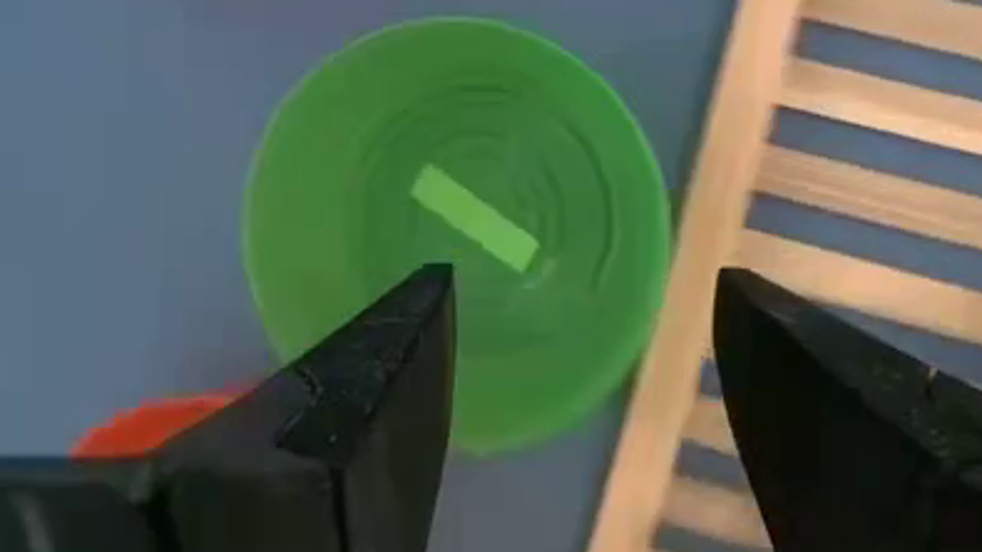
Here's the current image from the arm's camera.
the green bowl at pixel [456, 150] depth from viewpoint: 25.2 centimetres
L/R of the green bowl w.r.t. gripper: left
